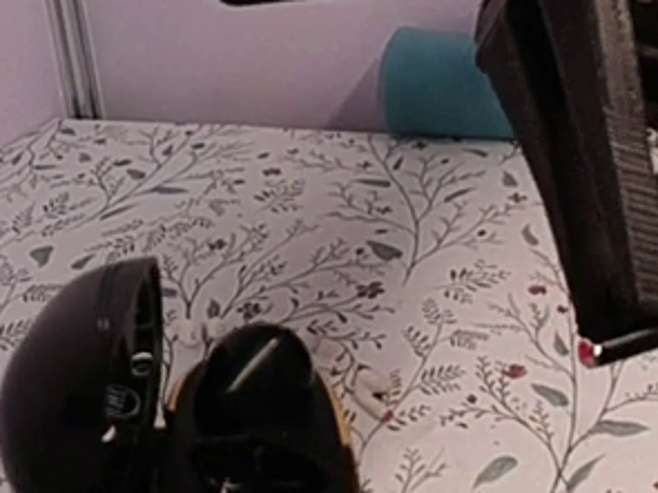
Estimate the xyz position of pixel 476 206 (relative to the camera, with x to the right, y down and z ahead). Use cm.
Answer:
(11.1, -2.9, 56.7)

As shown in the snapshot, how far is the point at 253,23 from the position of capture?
29.76 inches

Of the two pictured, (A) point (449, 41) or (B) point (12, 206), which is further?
(A) point (449, 41)

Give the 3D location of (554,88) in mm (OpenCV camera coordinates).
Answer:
(50, -34, 161)

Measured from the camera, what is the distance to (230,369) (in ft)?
0.299

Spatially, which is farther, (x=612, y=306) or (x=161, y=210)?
(x=161, y=210)

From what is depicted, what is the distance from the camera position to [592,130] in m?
0.140

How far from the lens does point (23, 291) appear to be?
497mm

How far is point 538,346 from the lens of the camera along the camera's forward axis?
0.411 meters

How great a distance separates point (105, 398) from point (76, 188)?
60.3 centimetres

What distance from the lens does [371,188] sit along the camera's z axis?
603 mm

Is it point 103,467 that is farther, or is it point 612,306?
point 612,306

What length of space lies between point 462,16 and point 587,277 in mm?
590

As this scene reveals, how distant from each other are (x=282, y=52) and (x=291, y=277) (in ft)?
1.130

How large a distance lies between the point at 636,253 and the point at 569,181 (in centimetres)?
2.4

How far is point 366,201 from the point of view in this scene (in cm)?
58.4

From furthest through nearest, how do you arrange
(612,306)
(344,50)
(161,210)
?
(344,50) → (161,210) → (612,306)

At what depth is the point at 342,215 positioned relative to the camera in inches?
22.36

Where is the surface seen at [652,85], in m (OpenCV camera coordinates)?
(0.073, -0.034, 0.158)

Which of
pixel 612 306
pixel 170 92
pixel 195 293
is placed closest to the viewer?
pixel 612 306

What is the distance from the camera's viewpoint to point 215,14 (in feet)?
2.507

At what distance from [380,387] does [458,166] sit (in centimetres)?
28.8

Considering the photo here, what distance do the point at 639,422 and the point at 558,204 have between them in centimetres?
24.3
